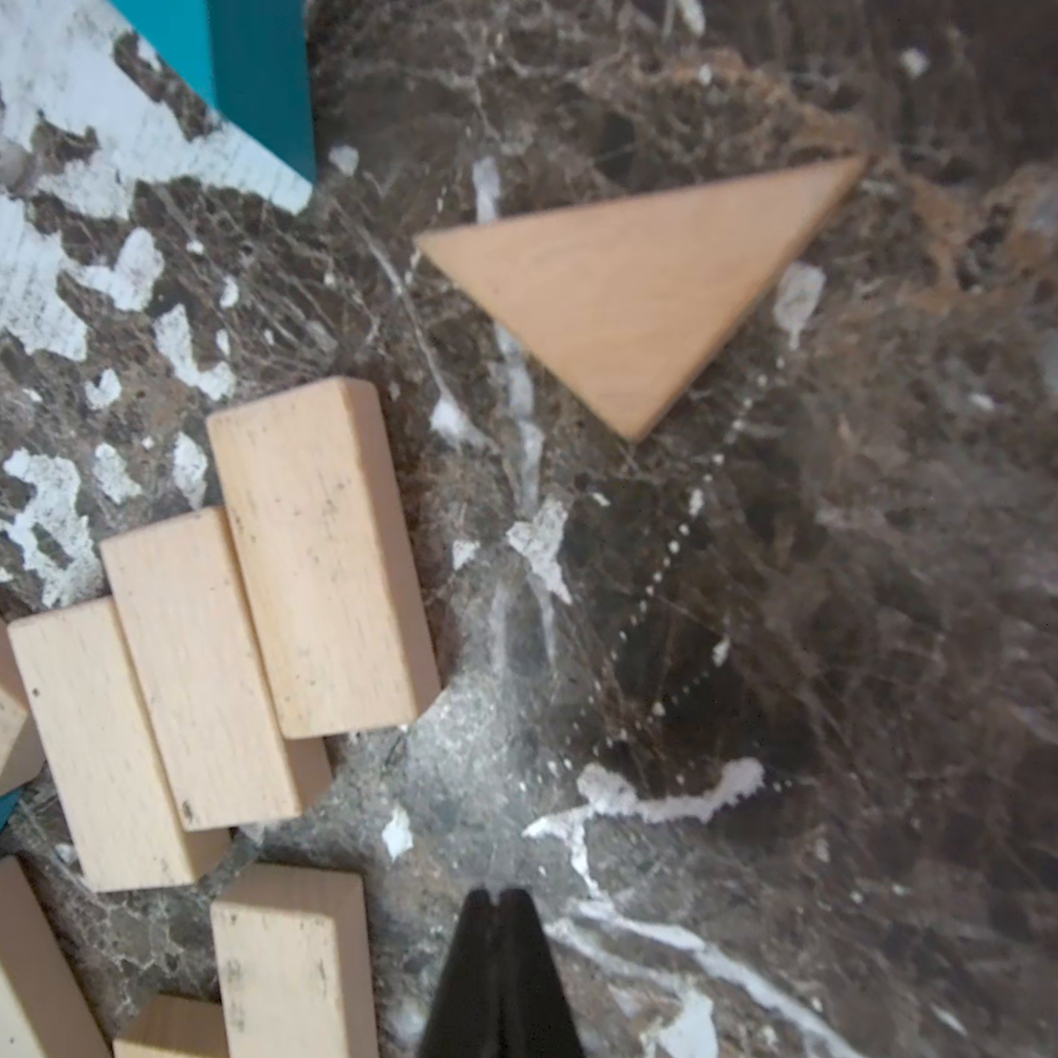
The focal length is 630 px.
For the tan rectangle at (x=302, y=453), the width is 0.032 meters.
